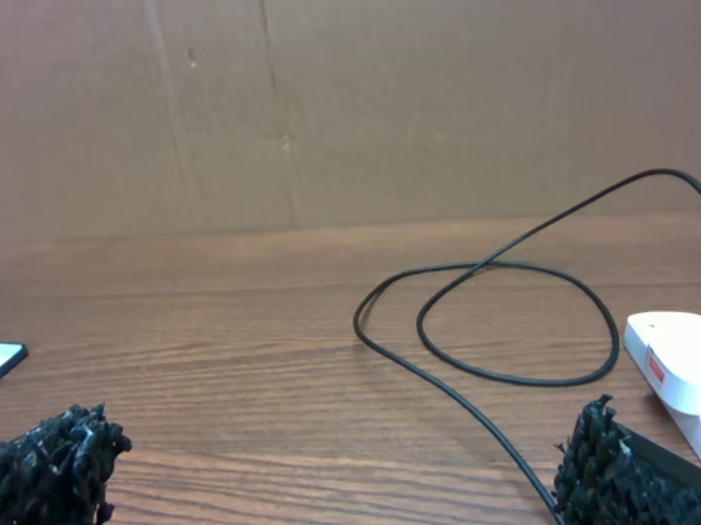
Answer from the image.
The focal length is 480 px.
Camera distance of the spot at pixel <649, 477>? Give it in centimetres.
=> approximately 7.2 centimetres
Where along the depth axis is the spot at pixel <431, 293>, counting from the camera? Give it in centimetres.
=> approximately 46.7 centimetres
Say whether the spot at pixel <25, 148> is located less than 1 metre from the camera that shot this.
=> yes
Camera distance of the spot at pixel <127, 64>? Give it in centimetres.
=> approximately 57.6 centimetres
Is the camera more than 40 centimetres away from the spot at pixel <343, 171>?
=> yes
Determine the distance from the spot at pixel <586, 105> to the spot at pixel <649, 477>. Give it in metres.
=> approximately 0.559 metres
